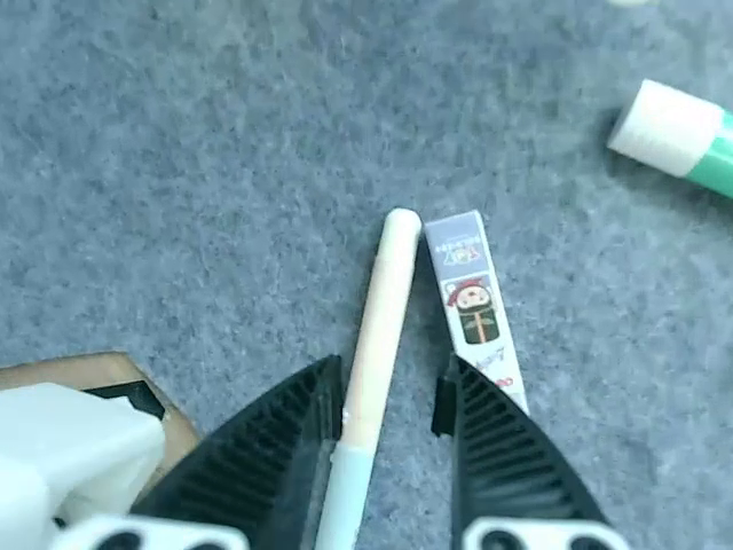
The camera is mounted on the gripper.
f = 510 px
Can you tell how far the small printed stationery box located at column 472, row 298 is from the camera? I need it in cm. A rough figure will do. The small printed stationery box located at column 472, row 298 lies at roughly 15cm from the camera.
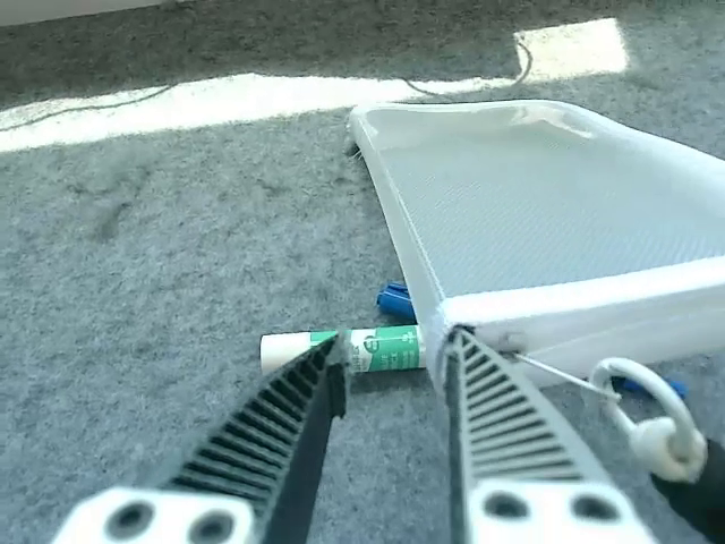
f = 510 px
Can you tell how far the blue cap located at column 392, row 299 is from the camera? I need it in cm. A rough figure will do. The blue cap located at column 392, row 299 lies at roughly 26cm from the camera.
